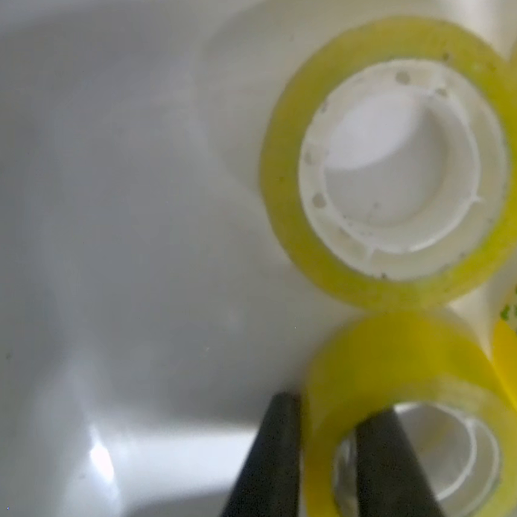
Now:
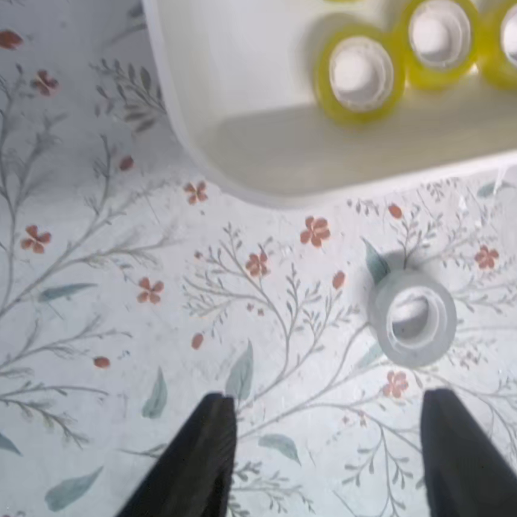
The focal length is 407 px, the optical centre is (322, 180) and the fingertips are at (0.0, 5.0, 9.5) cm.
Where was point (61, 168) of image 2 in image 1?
out of view
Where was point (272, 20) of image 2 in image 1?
[209, 356]
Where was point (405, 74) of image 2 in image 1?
out of view
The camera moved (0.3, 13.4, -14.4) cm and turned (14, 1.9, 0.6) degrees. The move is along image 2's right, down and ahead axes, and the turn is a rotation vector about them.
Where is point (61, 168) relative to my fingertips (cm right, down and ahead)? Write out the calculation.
Same point in image 1: out of view, so can't triangulate
Depth by eye ~ 21.3 cm
Right of the camera = (x - centre x) * depth / focal length = (61 - 322) * 21.3 / 407 = -13.7 cm
Down from the camera = (y - centre y) * depth / focal length = (168 - 180) * 21.3 / 407 = -0.6 cm
Offset = (right, down, depth) - fingertips = (-13.7, -0.6, 21.3) - (0.0, 5.0, 9.5) = (-13.7, -5.6, 11.8) cm
Between the fingers? no
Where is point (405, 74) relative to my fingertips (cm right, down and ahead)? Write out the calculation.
Same point in image 1: out of view, so can't triangulate
Depth by eye ~ 22.2 cm
Right of the camera ~ 4.5 cm
Down from the camera ~ -5.4 cm
Offset = (right, down, depth) - fingertips = (4.5, -5.4, 22.2) - (0.0, 5.0, 9.5) = (4.5, -10.4, 12.7) cm
Between the fingers? no
